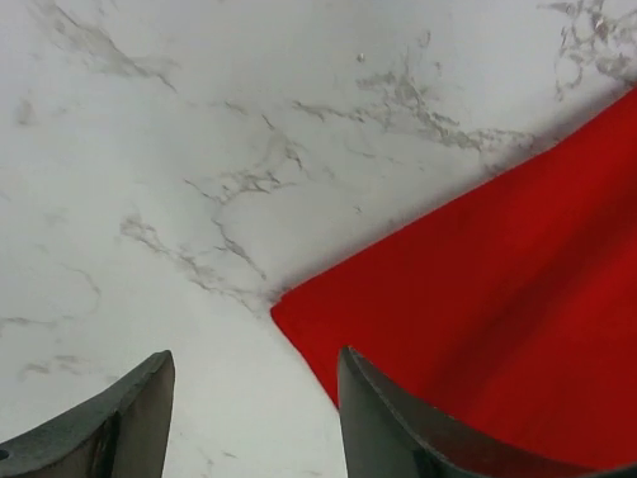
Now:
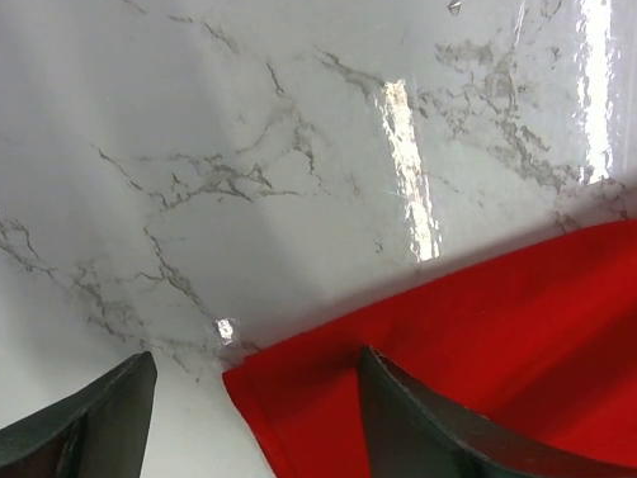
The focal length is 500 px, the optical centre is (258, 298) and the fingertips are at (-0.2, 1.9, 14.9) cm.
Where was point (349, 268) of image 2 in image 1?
[341, 226]
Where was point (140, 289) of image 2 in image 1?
[215, 257]
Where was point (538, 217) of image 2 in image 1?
[470, 170]
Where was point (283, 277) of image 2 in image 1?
[298, 238]
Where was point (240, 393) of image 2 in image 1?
[284, 325]
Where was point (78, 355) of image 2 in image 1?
[187, 304]
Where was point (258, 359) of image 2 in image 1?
[289, 298]
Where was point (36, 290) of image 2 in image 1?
[161, 264]
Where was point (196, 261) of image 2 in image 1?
[244, 235]
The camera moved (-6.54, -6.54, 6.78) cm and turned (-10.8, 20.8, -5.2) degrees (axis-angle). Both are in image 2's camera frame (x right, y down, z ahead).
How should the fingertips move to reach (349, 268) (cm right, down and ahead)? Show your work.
Match in image 1: (341, 226)
Lens distortion: small
Corrected for the turn = (341, 226) rotated by (10.8, -20.8, 5.2) degrees = (168, 124)
Shift in x = 168 - 349 = -181 px
Pixels from centre = 168 - 258 = -90 px
Depth = (focal length × move right - pixels from centre × move ahead) / shift = (500 × (-6.54) - (-90) × 6.78) / (-181) = (-3270 - (-610.2)) / (-181) = -2659.8 / (-181) = 14.7 cm
Right of the camera = (x - centre x) × depth / focal length = (349 - 258) × 14.7 / 500 = 2.7 cm
Down from the camera = (y - centre y) × depth / focal length = (268 - 298) × 14.7 / 500 = -0.9 cm
From the fingertips = (right, down, depth) - fingertips = (2.7, -0.9, 14.7) - (-0.2, 1.9, 14.9) = (2.9, -2.8, -0.2) cm
Would closing now pinch that exact spot? no
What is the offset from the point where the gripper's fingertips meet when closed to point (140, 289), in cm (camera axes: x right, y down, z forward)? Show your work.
Match in image 1: (215, 257)
Lens distortion: small
Corrected for the turn = (215, 257) rotated by (10.8, -20.8, 5.2) degrees = (21, 135)
Shift in y = 135 - 289 = -154 px
Pixels from centre = 135 - 298 = -163 px
Depth = (focal length × move down - pixels from centre × move ahead) / shift = (500 × (-6.54) - (-163) × 6.78) / (-154) = (-3270 - (-1105.14)) / (-154) = -2164.86 / (-154) = 14.1 cm
Right of the camera = (x - centre x) × depth / focal length = (140 - 258) × 14.1 / 500 = -3.3 cm
Down from the camera = (y - centre y) × depth / focal length = (289 - 298) × 14.1 / 500 = -0.3 cm
From the fingertips = (right, down, depth) - fingertips = (-3.3, -0.3, 14.1) - (-0.2, 1.9, 14.9) = (-3.1, -2.2, -0.8) cm
Would closing now pinch that exact spot? no
